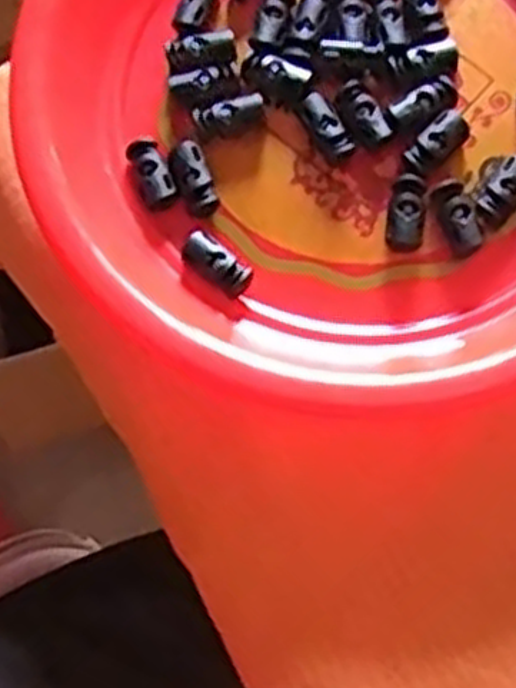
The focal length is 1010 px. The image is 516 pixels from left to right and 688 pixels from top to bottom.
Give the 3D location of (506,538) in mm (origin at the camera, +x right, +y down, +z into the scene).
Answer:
(92, 72, 365)

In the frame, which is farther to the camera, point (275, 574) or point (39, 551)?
point (39, 551)

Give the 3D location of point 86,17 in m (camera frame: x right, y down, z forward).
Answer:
(-0.067, -0.128, 0.411)

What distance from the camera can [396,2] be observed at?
15.85 inches

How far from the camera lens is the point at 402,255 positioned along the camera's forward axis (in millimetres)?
380

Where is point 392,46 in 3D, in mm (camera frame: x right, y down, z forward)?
(53, -115, 396)

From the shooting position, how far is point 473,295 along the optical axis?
0.376 m

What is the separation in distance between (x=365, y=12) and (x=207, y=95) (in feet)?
0.230

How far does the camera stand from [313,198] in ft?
1.278

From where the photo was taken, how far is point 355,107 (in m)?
0.389

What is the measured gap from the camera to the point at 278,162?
0.394 metres

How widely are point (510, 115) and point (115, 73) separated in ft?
0.514

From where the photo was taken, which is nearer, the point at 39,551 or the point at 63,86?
the point at 63,86

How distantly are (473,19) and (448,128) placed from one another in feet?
0.187

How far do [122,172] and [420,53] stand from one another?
0.124 metres

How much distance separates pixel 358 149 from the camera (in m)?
0.387

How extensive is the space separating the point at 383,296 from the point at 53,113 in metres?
0.141

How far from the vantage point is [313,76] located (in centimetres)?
39.5

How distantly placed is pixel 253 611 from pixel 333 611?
1.15 inches

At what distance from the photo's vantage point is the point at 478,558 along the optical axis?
1.195ft

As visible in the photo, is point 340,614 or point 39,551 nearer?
point 340,614
